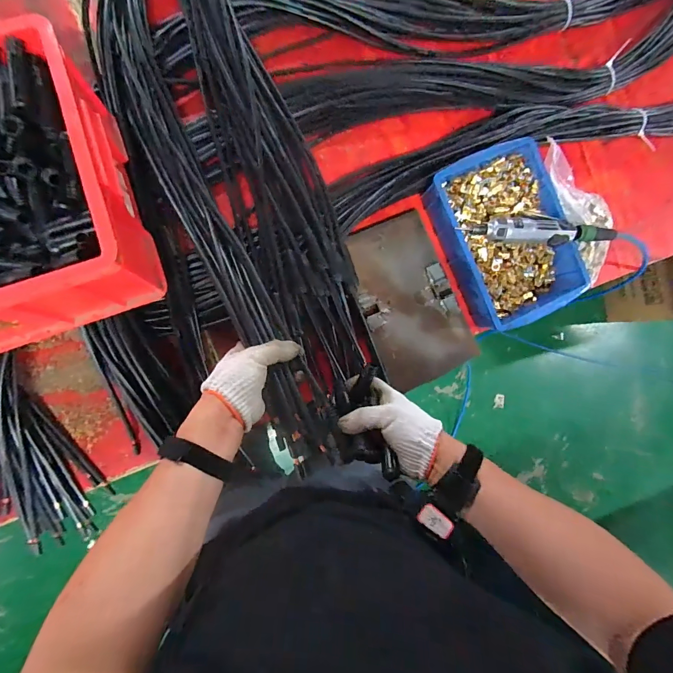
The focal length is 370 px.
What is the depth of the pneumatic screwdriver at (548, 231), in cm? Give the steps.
Edge pixels: (460, 227), (617, 236)
True size parallel to the image plane ≈ 26.9 cm
Apparent size = √((617 - 460)² + (236 - 227)²) = 157 px
Depth = focal length · true size / apparent size = 370 · 26.9 / 157 = 63.4 cm
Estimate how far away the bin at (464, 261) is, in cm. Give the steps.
Edge pixels: (469, 155), (536, 321)
True size parallel to the image plane ≈ 32.0 cm
Apparent size = √((536 - 469)² + (321 - 155)²) = 179 px
Depth = focal length · true size / apparent size = 370 · 32.0 / 179 = 66.1 cm
